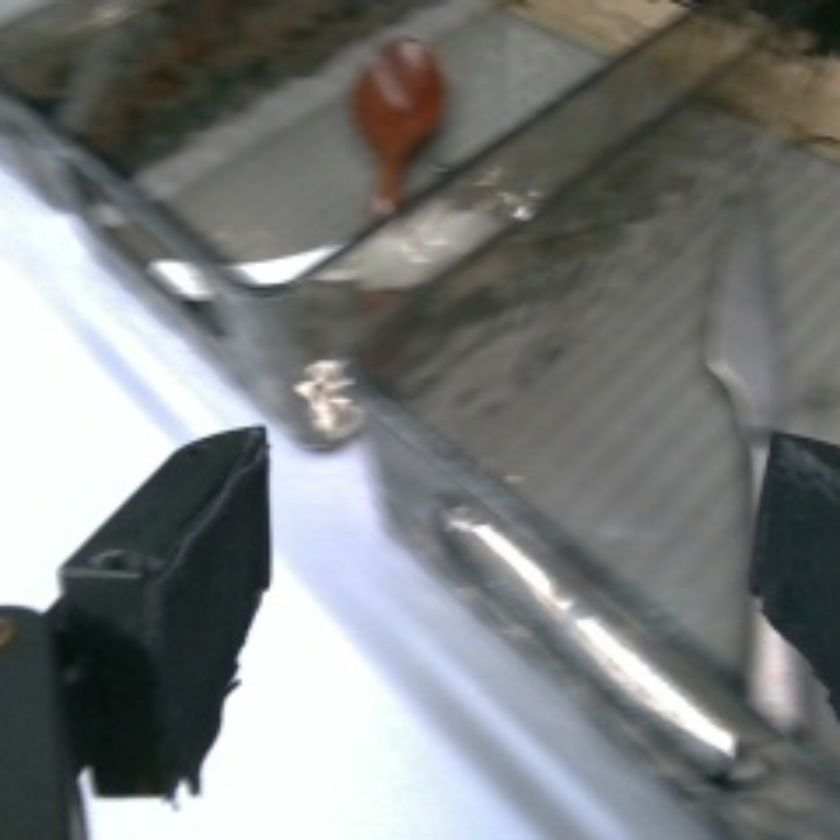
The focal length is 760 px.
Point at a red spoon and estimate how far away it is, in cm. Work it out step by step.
Location: (397, 103)
Opposite edges: (356, 106), (424, 141)
Size in pixels = √((424 - 356)² + (141 - 106)²) = 76 px
Physical size ≈ 3.4 cm
Depth = focal length × physical size / size in pixels = 760 × 3.4 / 76 = 34.0 cm
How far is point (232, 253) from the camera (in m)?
0.301
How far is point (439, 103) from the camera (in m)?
0.326
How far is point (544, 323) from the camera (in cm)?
26.8
